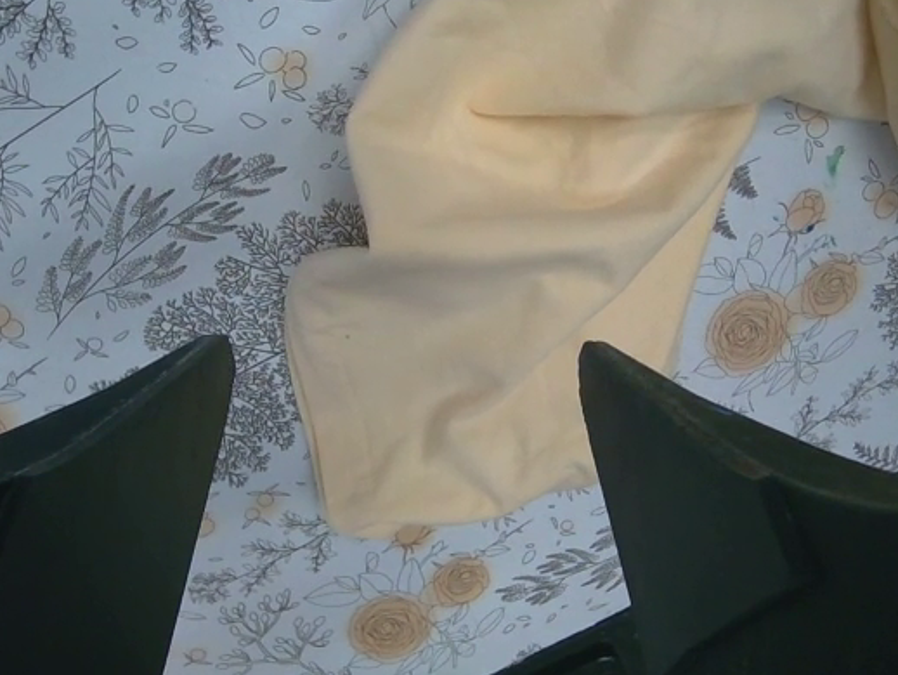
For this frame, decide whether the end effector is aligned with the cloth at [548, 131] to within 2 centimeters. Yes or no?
no
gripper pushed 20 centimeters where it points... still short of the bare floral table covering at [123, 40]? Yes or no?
no
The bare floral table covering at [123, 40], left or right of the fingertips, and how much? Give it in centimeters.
9.8 centimeters left
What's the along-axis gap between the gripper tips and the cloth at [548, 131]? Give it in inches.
about 4.2 inches
